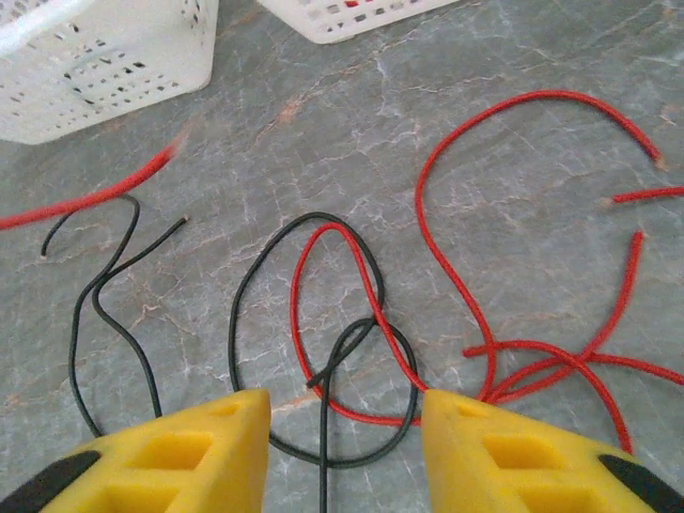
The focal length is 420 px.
Is the spot at pixel (306, 222) located more distant from the camera compared to the spot at pixel (392, 301)?
yes
the depth at the spot at pixel (294, 266)? Use cm.
roughly 22.6 cm
depth from camera for the spot at pixel (454, 299)
Use cm.
roughly 18.8 cm
Give me the range from the camera to the spot at pixel (293, 143). Use cm.
roughly 25.0 cm
Need depth of the spot at pixel (249, 277) from the camera. Use cm.
roughly 23.2 cm
